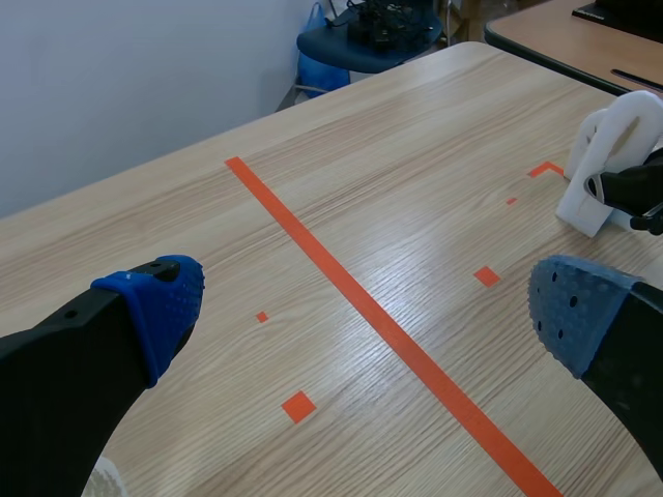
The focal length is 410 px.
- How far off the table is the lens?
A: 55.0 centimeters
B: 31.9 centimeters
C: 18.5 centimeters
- B
